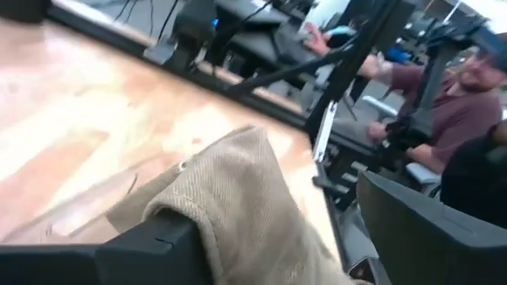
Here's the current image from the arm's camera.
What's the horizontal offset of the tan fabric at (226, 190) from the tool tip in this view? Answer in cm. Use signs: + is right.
-2
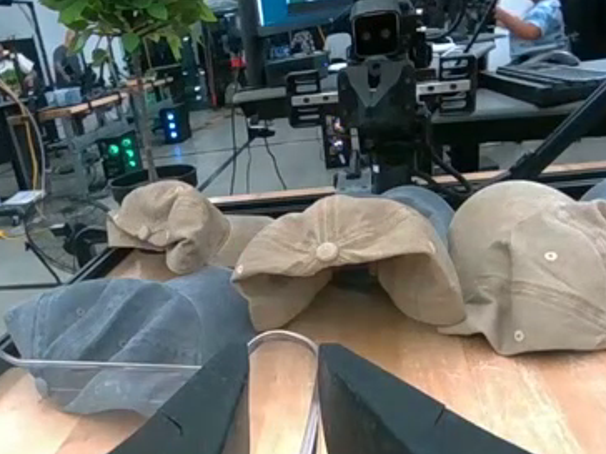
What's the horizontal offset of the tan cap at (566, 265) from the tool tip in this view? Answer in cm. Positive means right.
+24
